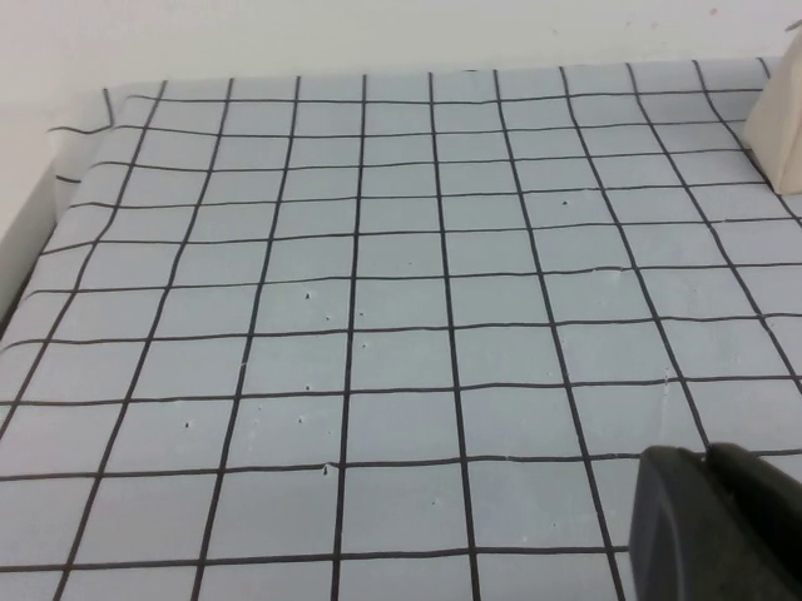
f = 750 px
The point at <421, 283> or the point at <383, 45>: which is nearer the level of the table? the point at <421, 283>
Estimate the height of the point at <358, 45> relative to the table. approx. 1.1 inches
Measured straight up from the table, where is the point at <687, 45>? approx. 0.6 inches
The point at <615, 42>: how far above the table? approx. 0.8 inches
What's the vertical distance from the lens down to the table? approx. 9.8 inches
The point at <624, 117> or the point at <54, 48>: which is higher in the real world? the point at <54, 48>
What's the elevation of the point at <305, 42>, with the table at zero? approx. 1.3 inches
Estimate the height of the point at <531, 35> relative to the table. approx. 1.1 inches
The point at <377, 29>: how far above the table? approx. 1.5 inches
